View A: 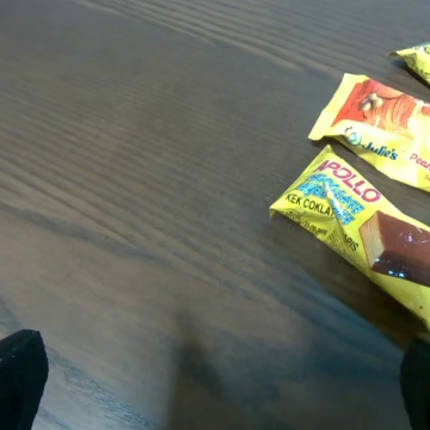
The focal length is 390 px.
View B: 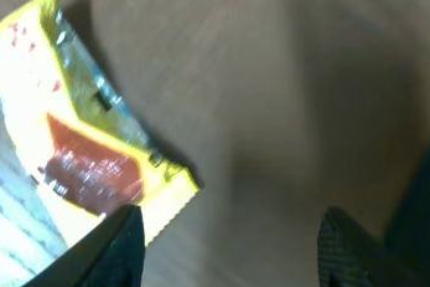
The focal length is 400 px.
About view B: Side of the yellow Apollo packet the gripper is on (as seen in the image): right
